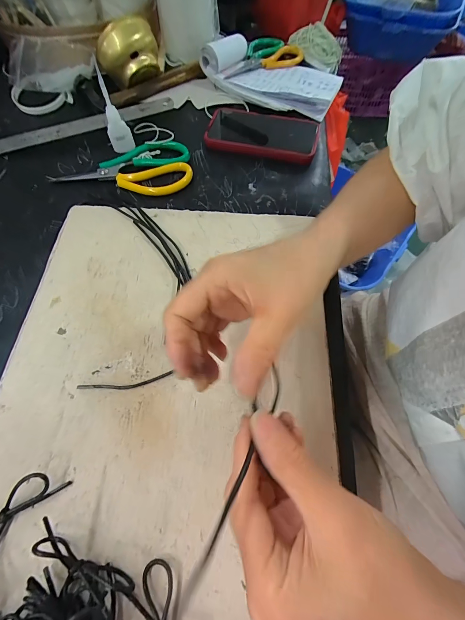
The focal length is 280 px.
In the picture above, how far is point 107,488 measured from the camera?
21.7 cm

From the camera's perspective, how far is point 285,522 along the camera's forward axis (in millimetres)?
157

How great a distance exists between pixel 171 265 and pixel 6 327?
19.2 cm

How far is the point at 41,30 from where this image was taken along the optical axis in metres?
0.449

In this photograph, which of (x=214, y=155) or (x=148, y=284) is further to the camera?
(x=214, y=155)

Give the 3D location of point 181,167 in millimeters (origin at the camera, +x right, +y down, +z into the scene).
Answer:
(-72, -202, 395)

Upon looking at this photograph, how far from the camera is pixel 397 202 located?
24.1cm

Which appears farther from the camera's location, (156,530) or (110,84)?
(110,84)

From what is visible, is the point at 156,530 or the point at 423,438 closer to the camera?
the point at 156,530

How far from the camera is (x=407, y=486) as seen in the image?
1.015 feet

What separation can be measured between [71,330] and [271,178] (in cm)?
32.4

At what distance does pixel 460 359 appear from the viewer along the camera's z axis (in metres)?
0.220

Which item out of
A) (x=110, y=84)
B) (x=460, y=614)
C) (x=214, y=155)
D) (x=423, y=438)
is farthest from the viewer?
(x=110, y=84)

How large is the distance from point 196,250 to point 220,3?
6.766 ft

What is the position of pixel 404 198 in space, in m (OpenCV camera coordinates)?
(0.150, -0.097, 0.243)

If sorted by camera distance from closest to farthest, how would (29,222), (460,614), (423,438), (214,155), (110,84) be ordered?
(460,614) < (423,438) < (29,222) < (214,155) < (110,84)

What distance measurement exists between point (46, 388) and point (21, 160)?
36.4cm

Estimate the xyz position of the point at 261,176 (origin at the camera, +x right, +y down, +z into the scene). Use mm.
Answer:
(42, -191, 399)

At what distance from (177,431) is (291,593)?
137mm

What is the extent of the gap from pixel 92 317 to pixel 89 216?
0.139 meters

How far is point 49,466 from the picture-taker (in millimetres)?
221

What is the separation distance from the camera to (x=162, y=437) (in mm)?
231

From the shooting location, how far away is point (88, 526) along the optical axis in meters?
0.206
